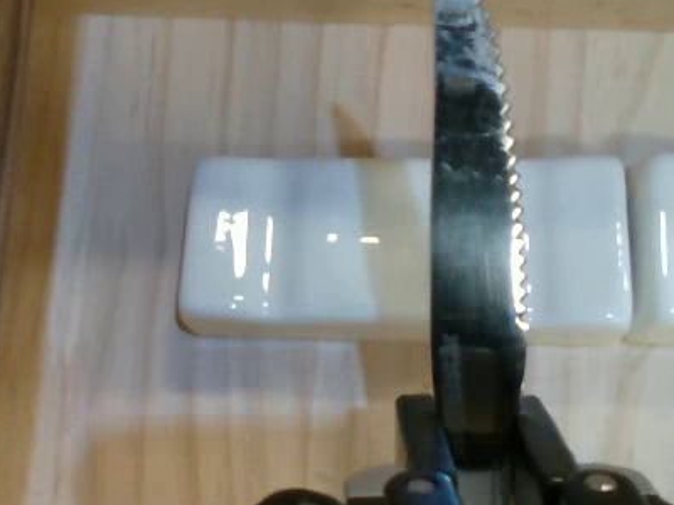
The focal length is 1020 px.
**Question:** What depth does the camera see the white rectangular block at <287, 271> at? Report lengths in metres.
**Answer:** approx. 0.239 metres

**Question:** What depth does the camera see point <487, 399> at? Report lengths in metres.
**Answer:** approx. 0.172 metres

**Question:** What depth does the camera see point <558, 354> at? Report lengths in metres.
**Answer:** approx. 0.251 metres

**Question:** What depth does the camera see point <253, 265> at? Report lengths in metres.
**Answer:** approx. 0.240 metres

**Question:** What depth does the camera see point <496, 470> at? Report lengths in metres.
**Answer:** approx. 0.174 metres

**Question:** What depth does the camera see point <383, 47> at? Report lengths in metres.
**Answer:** approx. 0.268 metres

